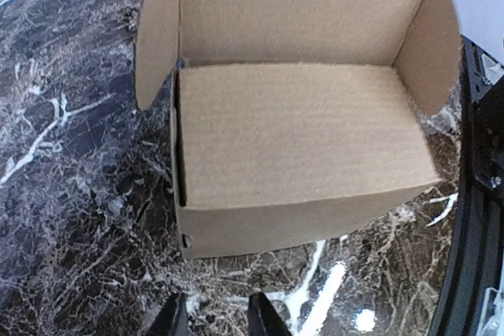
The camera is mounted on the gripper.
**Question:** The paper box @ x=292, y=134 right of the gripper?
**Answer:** Yes.

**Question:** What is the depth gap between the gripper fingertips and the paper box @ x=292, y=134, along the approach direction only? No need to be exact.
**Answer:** ~4cm.

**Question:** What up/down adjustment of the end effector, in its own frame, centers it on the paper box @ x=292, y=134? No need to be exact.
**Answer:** 5cm up.

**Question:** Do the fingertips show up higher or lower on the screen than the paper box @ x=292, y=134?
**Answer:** Lower.

